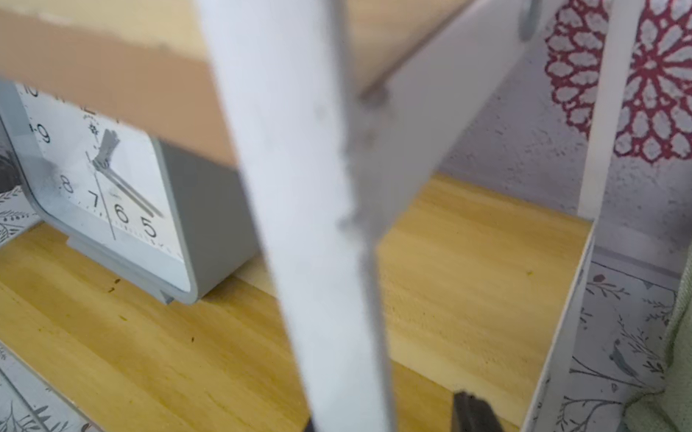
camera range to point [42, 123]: 27 cm
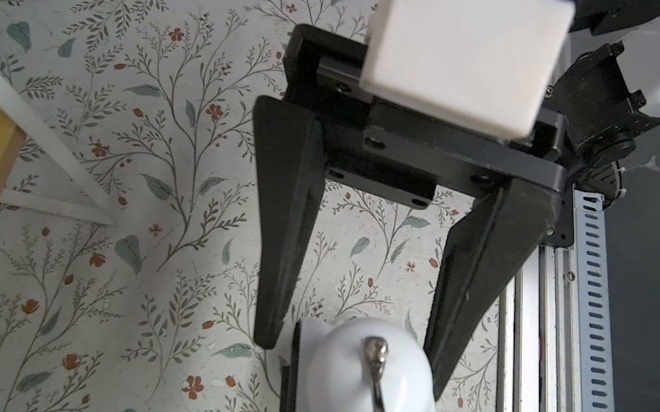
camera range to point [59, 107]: 42 cm
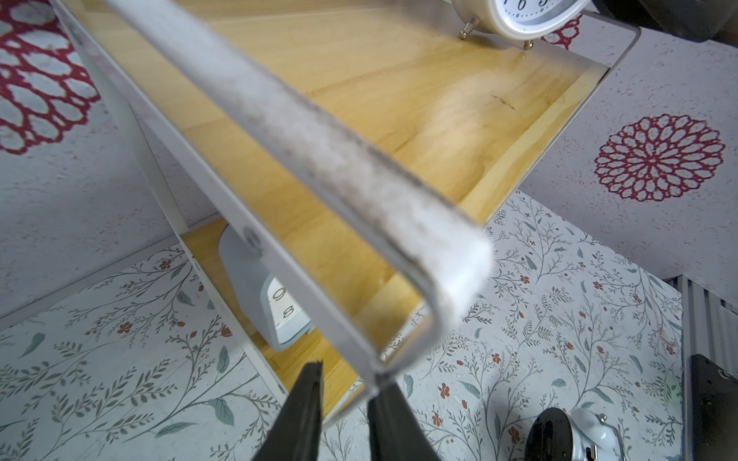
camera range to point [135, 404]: 29 cm
